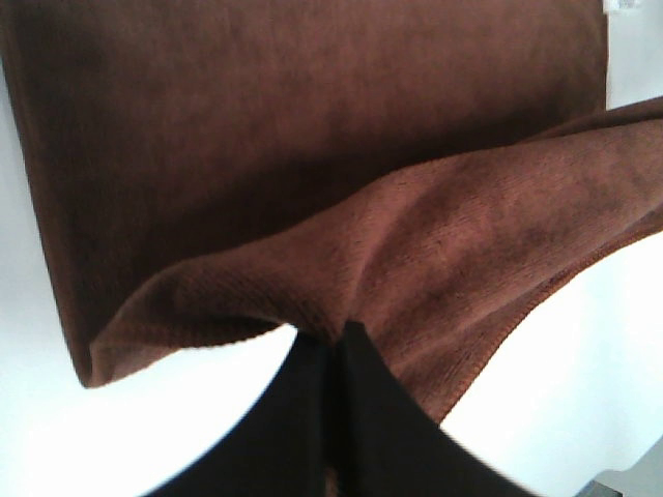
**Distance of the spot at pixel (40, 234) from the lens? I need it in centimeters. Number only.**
16

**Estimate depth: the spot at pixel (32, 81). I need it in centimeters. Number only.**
15

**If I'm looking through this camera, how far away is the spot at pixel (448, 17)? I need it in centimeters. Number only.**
24

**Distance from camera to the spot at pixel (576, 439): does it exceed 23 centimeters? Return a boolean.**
true

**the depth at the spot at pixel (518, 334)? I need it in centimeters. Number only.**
31

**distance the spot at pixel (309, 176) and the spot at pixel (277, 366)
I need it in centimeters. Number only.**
8

